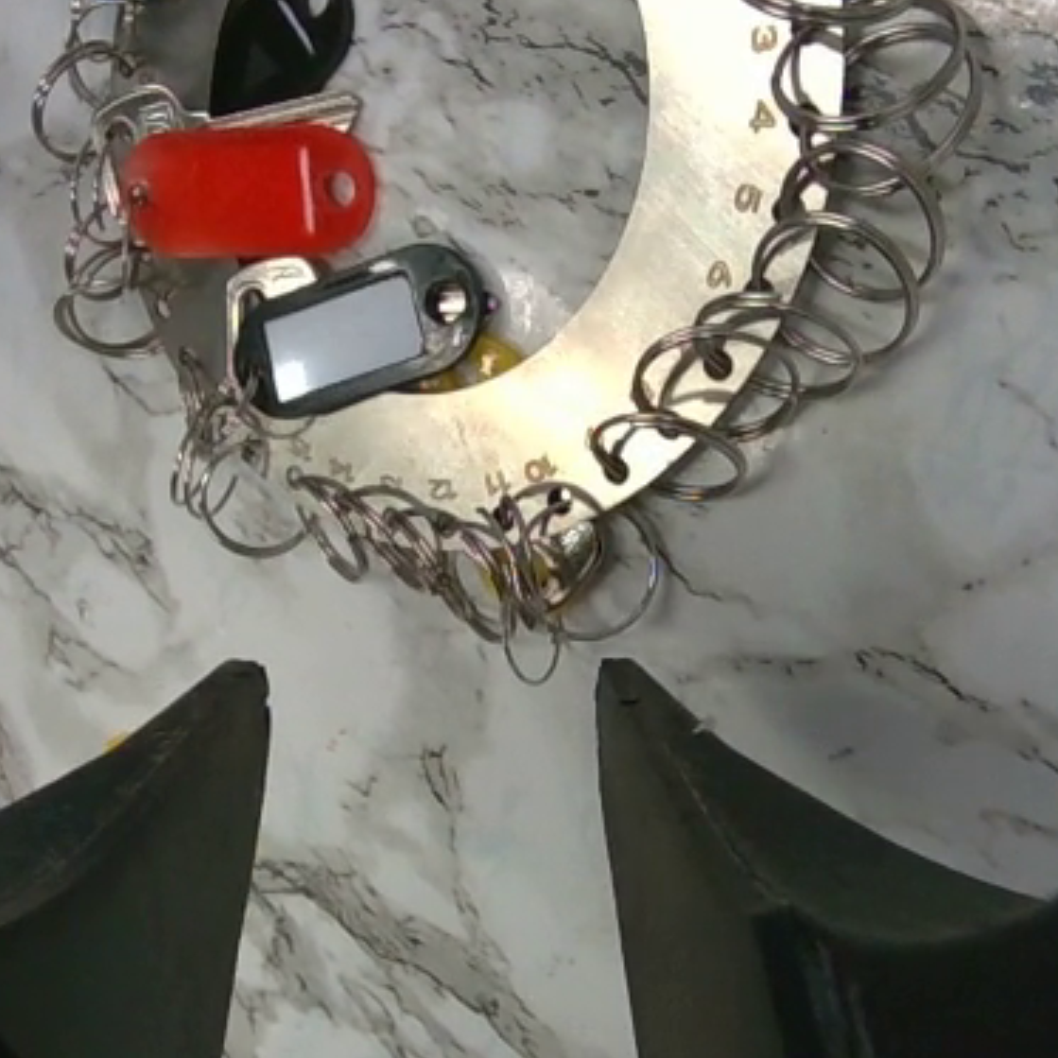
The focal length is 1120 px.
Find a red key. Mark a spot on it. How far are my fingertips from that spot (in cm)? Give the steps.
Where the fingertips would meet: pixel (427, 684), depth ≈ 14.9 cm
Red key: pixel (290, 188), depth ≈ 19.0 cm
Ahead = object depth - fingertip depth = 19.0 - 14.9 = 4.1 cm
Right of the fingertips ≈ -2.5 cm
Down from the fingertips ≈ -7.9 cm
Distance = √(ahead² + right² + down²) = √(4.1² + (-2.5)² + (-7.9)²) = 9.2 cm
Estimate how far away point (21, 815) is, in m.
0.09
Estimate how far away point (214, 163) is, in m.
0.19
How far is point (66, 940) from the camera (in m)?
0.07
